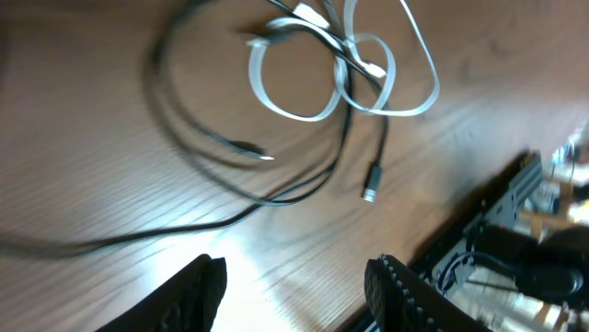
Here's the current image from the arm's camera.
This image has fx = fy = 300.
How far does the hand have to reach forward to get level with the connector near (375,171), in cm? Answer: 22.6 cm
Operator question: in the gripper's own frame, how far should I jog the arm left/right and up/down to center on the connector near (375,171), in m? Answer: right 0.087 m, then down 0.080 m
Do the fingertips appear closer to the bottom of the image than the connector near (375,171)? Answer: yes
